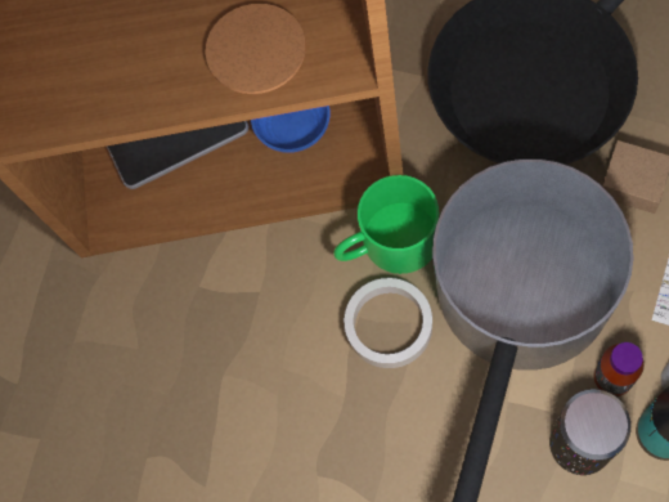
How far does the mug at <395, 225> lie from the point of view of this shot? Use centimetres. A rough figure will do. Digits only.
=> 117
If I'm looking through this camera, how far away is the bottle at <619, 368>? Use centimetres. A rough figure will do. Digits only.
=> 101
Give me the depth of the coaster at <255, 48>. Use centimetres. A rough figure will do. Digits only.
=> 96
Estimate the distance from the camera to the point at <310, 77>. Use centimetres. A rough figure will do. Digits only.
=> 95
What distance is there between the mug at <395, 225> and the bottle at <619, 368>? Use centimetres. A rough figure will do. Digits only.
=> 30
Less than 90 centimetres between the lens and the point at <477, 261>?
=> no
